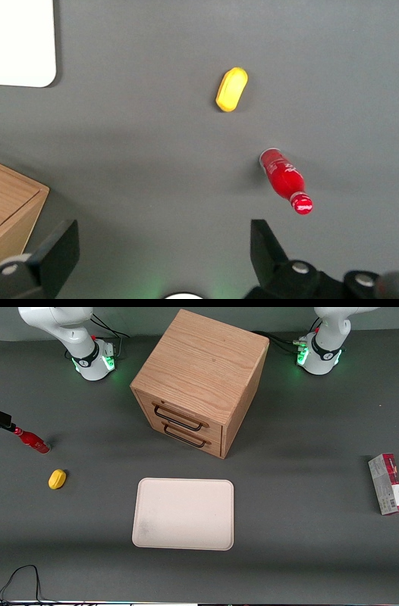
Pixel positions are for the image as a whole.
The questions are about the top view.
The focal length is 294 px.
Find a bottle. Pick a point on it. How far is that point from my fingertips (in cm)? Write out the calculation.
Where the fingertips would meet: at (161, 225), depth ≈ 15.5 cm
Bottle: at (284, 180), depth ≈ 47.5 cm
Forward = object depth − fingertip depth = 47.5 − 15.5 = 32.0 cm
Right of the fingertips ≈ 18.1 cm
Down from the fingertips ≈ 3.7 cm
Distance = √(forward² + right² + down²) = √(32.0² + 18.1² + 3.7²) = 36.9 cm
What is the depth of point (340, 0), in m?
0.52
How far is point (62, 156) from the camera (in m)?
0.61
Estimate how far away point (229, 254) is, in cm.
65.9
